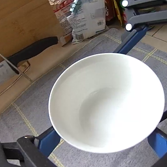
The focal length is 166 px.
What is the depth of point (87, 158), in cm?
24.7
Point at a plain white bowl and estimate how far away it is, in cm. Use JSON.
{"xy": [106, 101], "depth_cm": 18.5}
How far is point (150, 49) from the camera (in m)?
0.39
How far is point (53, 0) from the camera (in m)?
0.39
